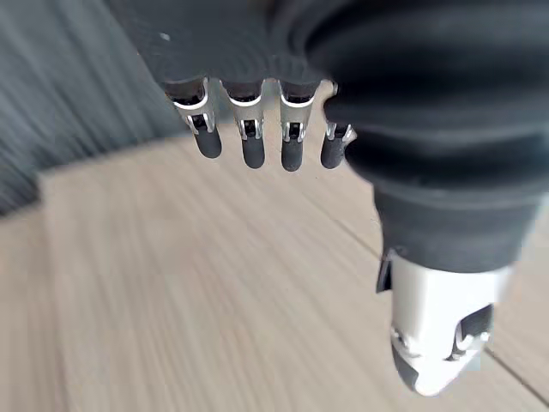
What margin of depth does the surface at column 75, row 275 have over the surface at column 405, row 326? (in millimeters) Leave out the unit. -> 306
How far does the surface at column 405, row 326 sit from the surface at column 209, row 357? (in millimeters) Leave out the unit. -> 279
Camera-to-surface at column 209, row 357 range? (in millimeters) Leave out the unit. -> 287
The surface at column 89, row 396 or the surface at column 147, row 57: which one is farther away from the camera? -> surface at column 89, row 396
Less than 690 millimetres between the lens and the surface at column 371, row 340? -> yes
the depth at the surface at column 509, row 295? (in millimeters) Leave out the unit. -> 294
